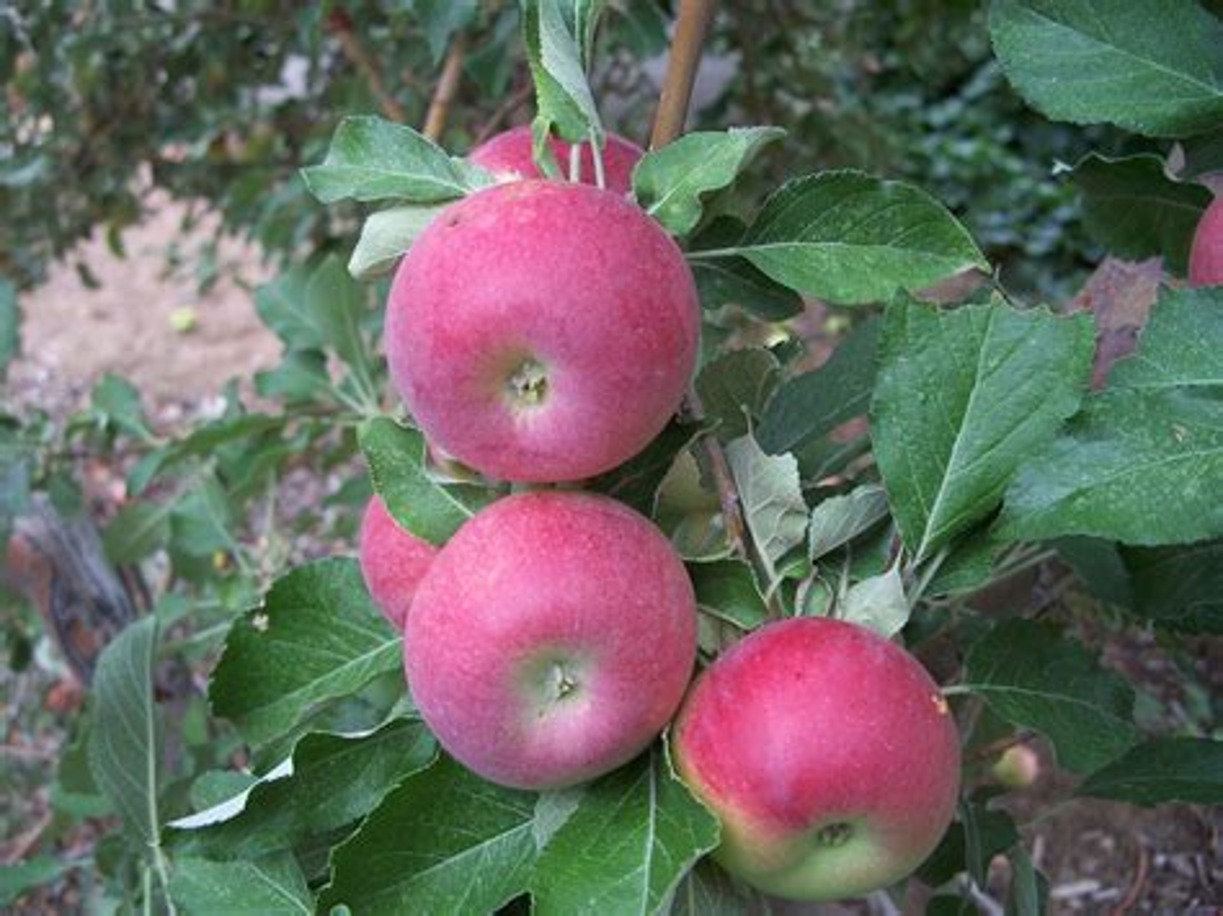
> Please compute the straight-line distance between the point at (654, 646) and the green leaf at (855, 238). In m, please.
about 0.118 meters
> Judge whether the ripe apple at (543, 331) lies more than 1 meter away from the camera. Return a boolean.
false
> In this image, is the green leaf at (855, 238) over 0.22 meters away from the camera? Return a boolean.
true
